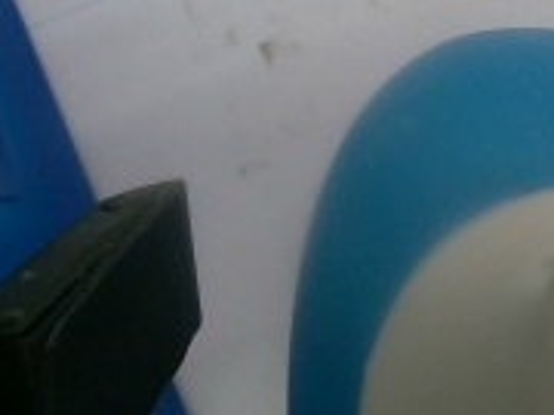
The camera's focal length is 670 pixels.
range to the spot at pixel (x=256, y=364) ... 23.9 centimetres
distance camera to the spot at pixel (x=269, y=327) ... 23.8 centimetres
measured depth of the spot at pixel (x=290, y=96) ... 23.4 centimetres
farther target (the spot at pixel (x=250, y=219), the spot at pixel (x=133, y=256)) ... The spot at pixel (x=250, y=219)
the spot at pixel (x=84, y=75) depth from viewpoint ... 24.9 centimetres
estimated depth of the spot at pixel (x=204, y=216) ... 24.1 centimetres
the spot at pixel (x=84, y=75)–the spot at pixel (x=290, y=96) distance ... 7.3 centimetres
